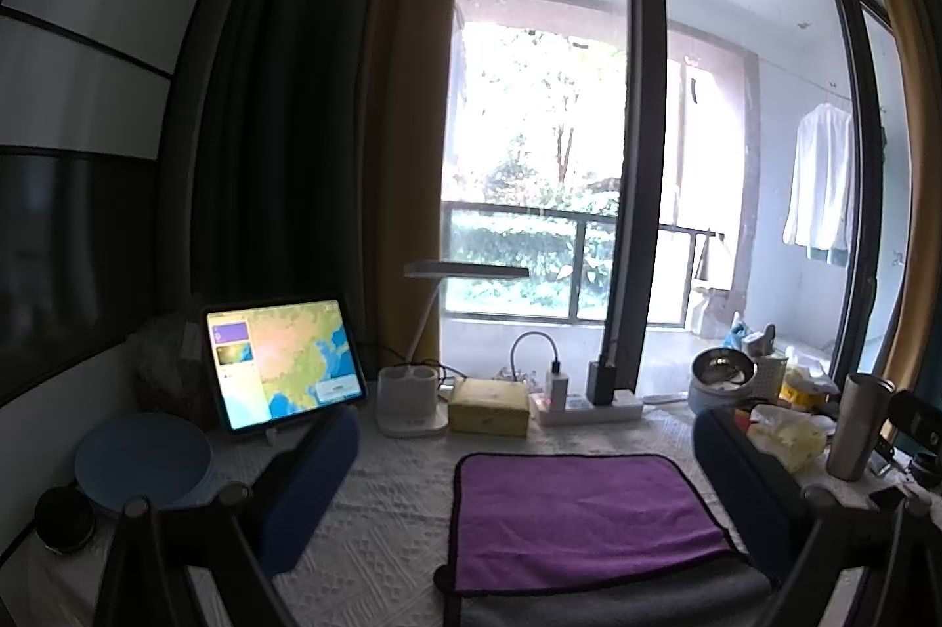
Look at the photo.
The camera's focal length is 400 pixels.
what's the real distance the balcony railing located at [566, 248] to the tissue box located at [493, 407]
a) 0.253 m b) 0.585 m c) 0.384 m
c
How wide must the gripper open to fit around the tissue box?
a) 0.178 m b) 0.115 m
b
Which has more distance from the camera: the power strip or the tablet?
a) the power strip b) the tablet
a
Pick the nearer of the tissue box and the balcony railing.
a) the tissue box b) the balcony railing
a
